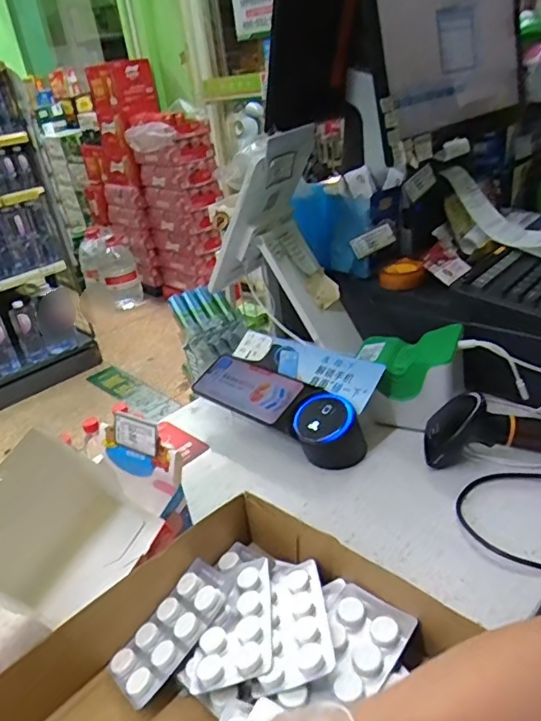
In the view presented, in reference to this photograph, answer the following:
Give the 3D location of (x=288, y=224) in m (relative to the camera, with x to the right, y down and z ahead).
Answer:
(0.025, -0.189, 0.753)

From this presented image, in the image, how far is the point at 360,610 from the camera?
1.376 ft

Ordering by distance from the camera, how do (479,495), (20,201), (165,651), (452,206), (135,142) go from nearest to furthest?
(165,651), (479,495), (452,206), (20,201), (135,142)

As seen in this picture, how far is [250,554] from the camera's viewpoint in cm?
50.7

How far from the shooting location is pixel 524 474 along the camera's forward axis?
1.922 feet

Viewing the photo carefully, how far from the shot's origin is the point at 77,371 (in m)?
2.57

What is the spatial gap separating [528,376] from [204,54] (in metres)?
2.42

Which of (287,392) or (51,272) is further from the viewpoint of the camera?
(51,272)

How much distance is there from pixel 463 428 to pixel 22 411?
2144 mm

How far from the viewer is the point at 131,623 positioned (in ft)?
1.47

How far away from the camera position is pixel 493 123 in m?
0.88

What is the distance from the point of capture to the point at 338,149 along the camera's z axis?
83.7 centimetres

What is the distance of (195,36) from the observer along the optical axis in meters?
2.45

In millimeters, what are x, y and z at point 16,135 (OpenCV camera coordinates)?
(-1006, -892, 2147)

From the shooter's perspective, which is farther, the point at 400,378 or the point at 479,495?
the point at 400,378

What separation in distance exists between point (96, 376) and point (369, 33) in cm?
214.7

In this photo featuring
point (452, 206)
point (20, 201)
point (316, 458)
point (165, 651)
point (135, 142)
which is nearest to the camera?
point (165, 651)

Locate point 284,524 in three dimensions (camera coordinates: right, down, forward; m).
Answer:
(0.013, 0.148, 0.488)

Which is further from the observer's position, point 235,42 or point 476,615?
point 235,42

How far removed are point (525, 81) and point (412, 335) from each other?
0.45 m

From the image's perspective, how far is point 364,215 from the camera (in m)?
0.74

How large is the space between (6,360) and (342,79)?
2060 millimetres

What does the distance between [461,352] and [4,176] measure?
2.11 metres
